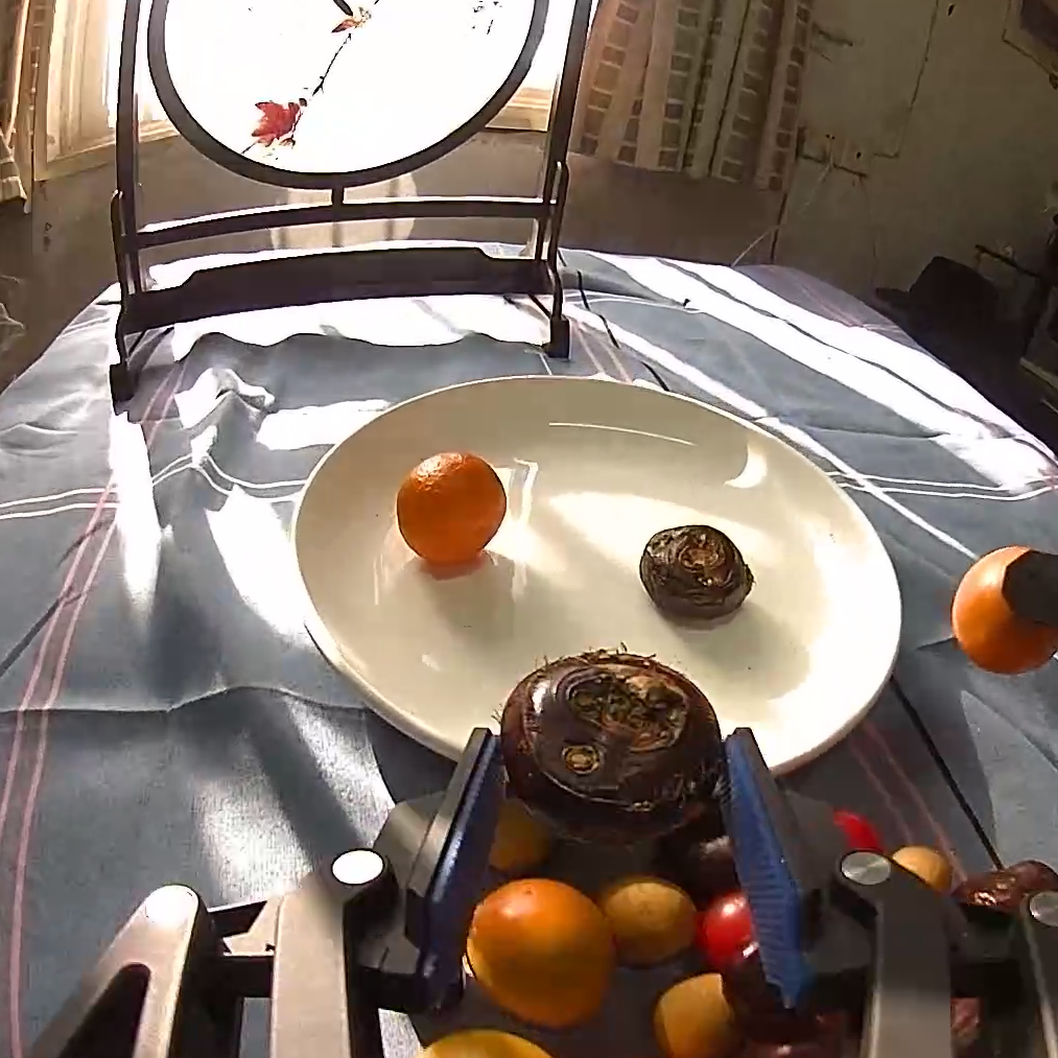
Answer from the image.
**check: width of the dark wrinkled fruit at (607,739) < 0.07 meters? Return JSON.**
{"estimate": true}

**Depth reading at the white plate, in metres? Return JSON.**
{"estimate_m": 0.34}

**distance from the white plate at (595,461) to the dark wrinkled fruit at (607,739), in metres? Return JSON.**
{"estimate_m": 0.25}

